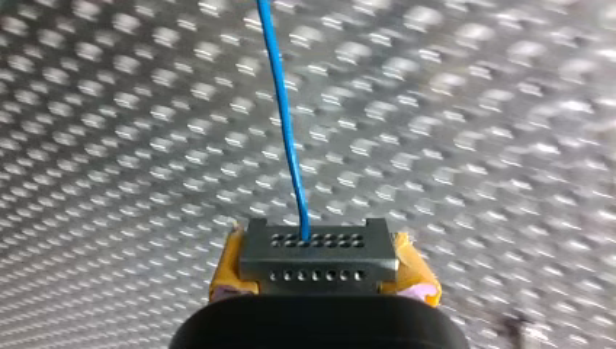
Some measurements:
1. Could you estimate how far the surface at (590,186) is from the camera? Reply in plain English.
About 18.2 centimeters.
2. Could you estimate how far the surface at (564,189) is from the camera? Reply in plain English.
About 18.6 centimeters.
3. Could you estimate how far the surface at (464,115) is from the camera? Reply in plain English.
About 17.7 centimeters.
